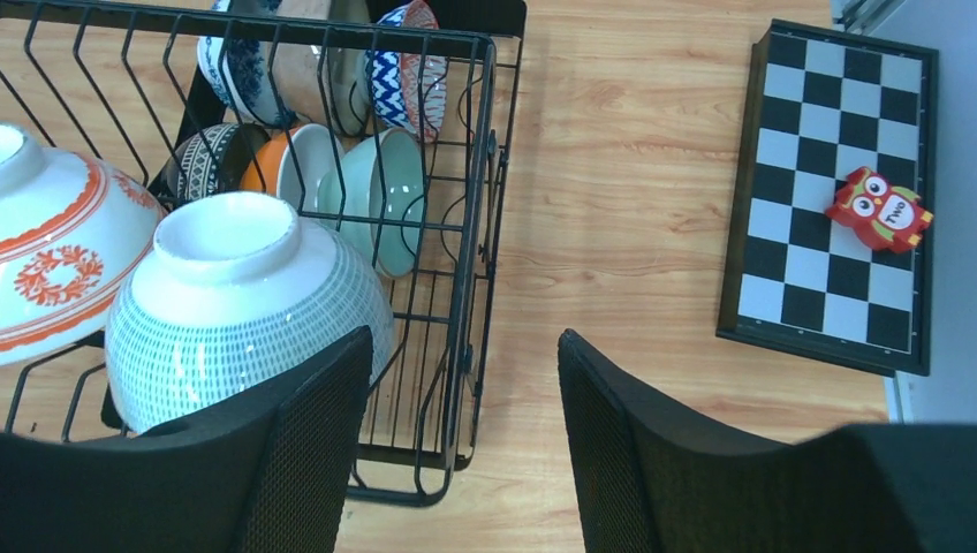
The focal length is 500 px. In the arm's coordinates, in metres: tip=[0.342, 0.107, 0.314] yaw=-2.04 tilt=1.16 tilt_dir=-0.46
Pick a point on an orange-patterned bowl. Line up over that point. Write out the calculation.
Orange-patterned bowl: at (83, 213)
Where the gripper would land: (484, 392)
Gap right in the picture ~ -0.158 m
Gap up in the picture ~ 0.057 m
Picture right, in the arm's axes = (cos(yaw), sin(yaw)) = (cos(-2.04), sin(-2.04)) = (-0.452, -0.892)
Picture up, in the arm's axes = (-sin(yaw), cos(yaw)) = (0.892, -0.452)
Move = gap right * picture right + gap up * picture up = -0.158 * (-0.452, -0.892) + 0.057 * (0.892, -0.452) = (0.122, 0.115) m
Goal = tip + move = (0.342, 0.107) + (0.122, 0.115) = (0.464, 0.222) m
Length of the move = sqrt(0.122**2 + 0.115**2) = 0.168 m
Lined up before moving (within 0.02 m)? 0.168 >= 0.02, so no
